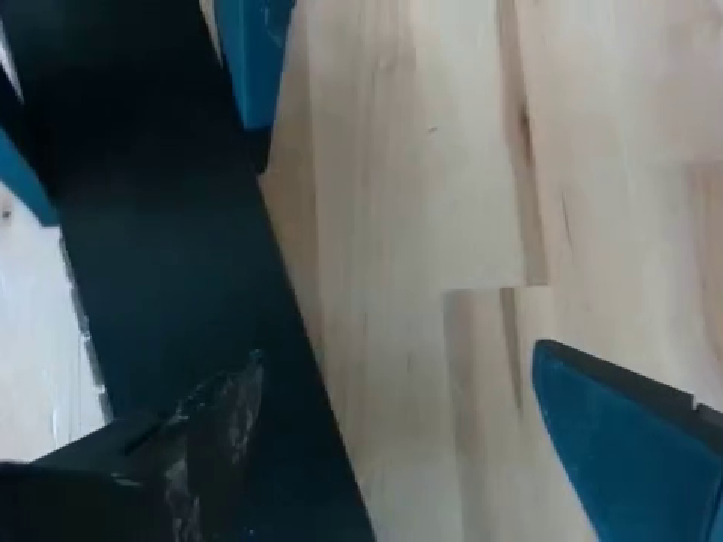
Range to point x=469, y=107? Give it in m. Estimated at 0.194 metres.
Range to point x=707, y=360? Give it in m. Estimated at 0.187 metres.
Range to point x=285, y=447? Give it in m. Estimated at 0.115 metres.
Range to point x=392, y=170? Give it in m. Estimated at 0.186 metres.
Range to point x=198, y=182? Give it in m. Estimated at 0.119 metres.
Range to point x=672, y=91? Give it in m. Estimated at 0.204 metres.
